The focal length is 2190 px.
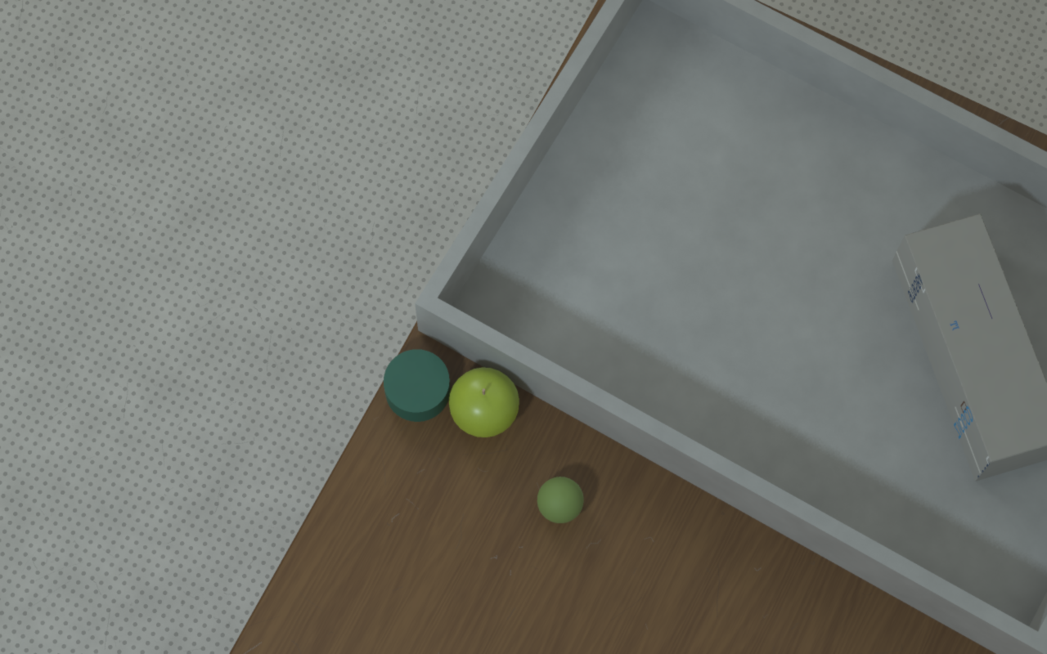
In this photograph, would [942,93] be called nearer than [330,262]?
Yes

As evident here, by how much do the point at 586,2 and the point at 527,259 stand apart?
2.965 ft

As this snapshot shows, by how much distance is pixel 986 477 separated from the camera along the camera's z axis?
6.249ft

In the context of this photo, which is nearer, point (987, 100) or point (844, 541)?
point (844, 541)

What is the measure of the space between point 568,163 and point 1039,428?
481mm

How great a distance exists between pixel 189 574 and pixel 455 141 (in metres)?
0.627

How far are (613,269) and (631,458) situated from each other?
0.174m

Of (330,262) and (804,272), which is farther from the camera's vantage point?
(330,262)

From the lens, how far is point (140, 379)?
2.635m

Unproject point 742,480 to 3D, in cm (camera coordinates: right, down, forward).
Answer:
(18.3, 12.8, 183.0)

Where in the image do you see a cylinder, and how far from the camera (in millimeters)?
(416, 385), 1901 millimeters

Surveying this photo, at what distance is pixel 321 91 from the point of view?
2.754 metres

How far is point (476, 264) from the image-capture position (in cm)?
196.2

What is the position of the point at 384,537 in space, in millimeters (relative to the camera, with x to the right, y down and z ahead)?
(-119, 182, 1889)

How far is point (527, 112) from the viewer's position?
2.747m

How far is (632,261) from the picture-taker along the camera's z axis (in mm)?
1967

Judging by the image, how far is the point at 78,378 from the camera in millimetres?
2635

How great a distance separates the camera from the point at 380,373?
8.659 ft
